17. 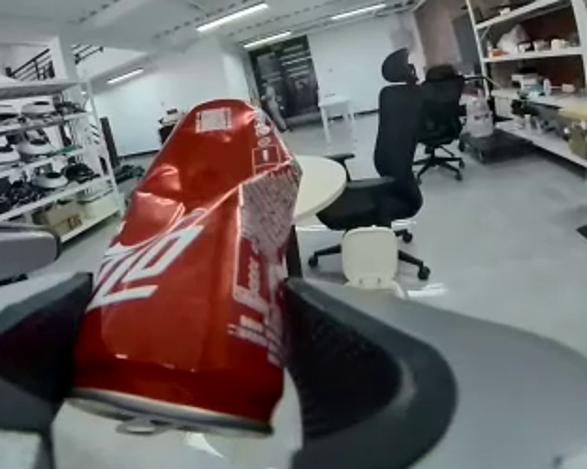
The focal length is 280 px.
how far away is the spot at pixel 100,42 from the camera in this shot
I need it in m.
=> 2.65
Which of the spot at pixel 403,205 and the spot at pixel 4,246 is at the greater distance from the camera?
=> spot at pixel 403,205
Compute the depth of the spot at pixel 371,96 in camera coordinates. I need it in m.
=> 5.24
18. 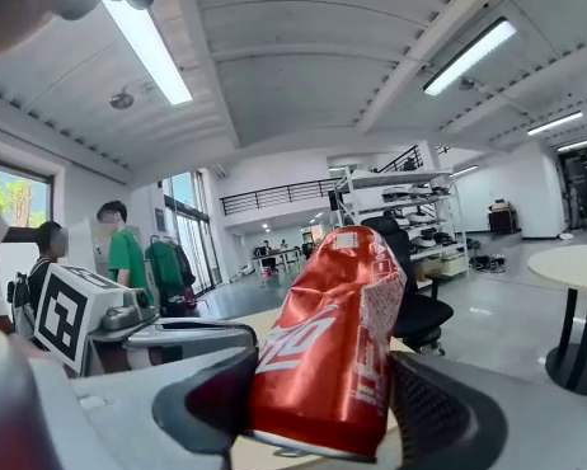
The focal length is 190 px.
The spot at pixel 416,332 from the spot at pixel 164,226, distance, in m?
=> 4.15
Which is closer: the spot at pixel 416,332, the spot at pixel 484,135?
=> spot at pixel 416,332
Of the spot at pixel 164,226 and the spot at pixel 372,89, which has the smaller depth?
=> spot at pixel 372,89
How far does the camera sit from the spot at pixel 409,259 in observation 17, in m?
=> 1.58
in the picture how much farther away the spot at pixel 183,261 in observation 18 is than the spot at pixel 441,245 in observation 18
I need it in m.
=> 0.75
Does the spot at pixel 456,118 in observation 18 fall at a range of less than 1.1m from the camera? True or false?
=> False.
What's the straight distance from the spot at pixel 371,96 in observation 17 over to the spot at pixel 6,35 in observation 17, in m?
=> 5.92
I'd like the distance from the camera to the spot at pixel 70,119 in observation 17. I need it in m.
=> 2.08
